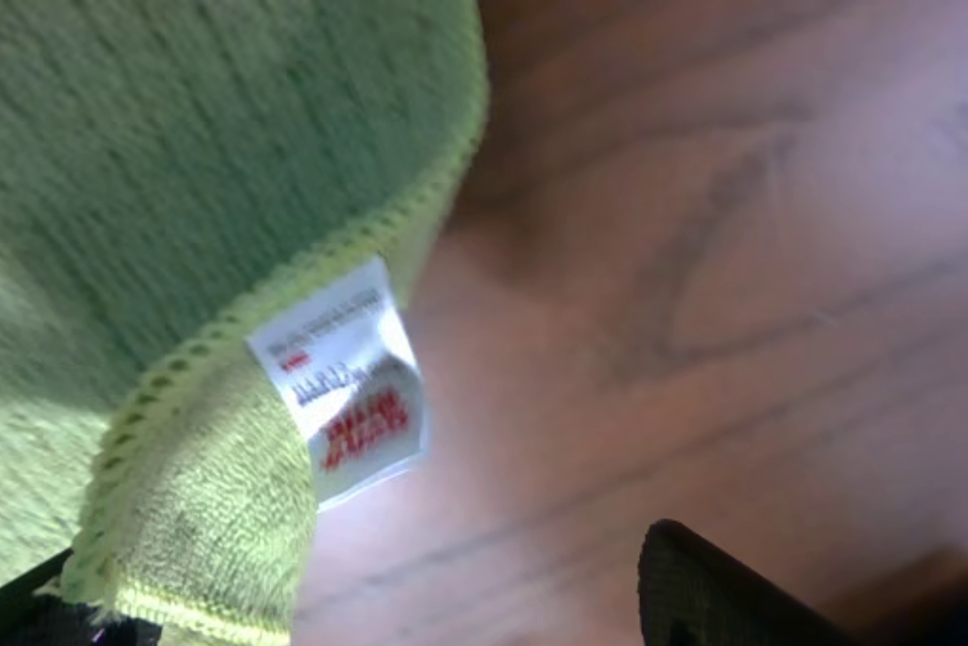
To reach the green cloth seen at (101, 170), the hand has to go left.
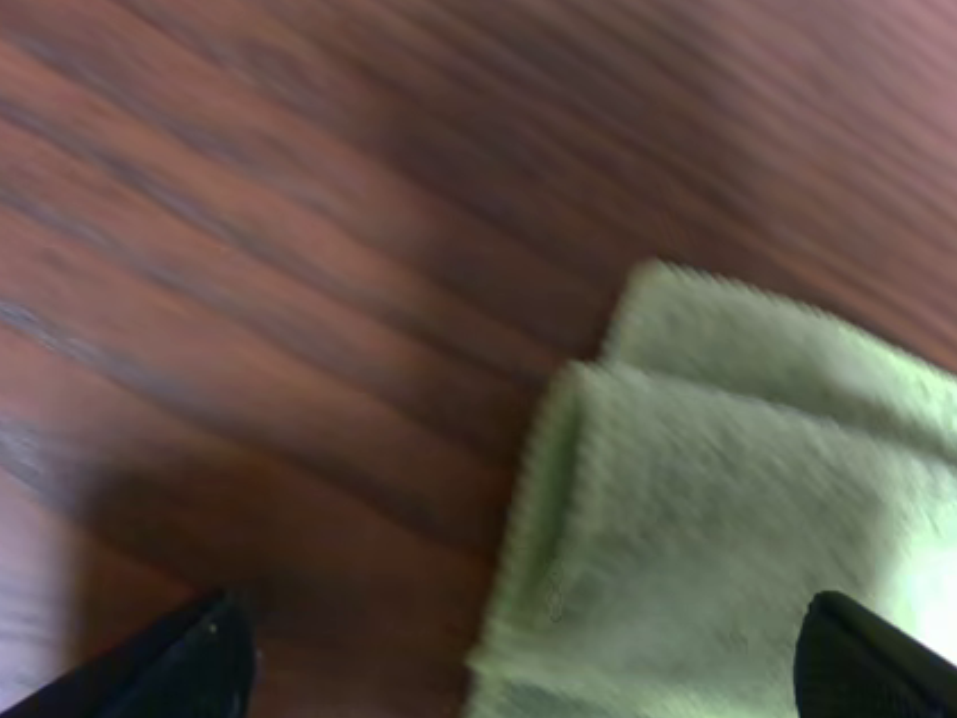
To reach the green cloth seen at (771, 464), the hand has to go right.
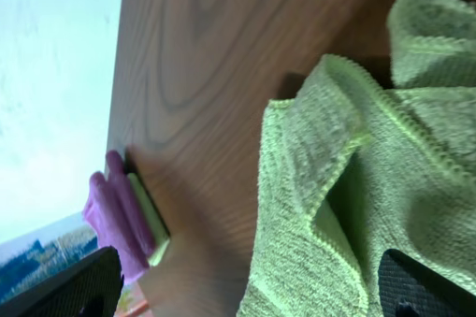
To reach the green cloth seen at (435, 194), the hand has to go right.
